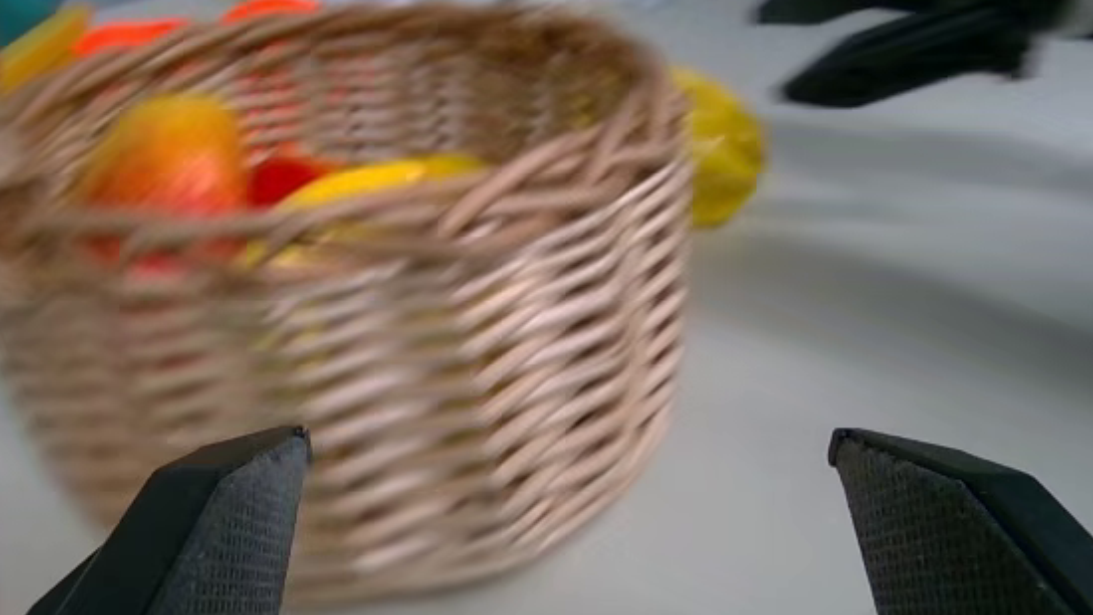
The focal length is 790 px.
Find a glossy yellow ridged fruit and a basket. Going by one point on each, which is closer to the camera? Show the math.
Glossy yellow ridged fruit: pixel (729, 148), depth ≈ 34.5 cm
Basket: pixel (468, 335), depth ≈ 15.9 cm
Depths: 15.9 < 34.5
Answer: basket
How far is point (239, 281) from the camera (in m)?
0.144
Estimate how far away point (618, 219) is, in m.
0.172
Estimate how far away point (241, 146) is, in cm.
26.2
